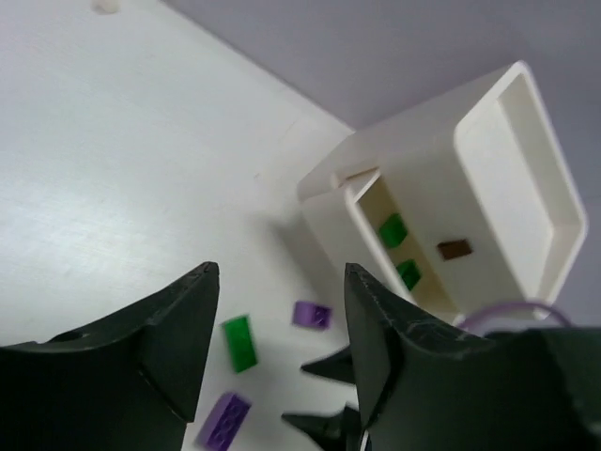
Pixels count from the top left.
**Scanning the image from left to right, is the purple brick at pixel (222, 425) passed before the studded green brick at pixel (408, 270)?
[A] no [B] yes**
B

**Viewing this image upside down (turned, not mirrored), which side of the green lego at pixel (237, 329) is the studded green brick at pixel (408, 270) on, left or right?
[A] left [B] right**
A

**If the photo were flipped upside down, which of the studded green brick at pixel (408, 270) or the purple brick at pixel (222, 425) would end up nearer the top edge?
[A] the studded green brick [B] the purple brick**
B

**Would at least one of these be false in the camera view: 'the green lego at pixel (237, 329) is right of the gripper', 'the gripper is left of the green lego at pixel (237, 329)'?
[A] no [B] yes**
B

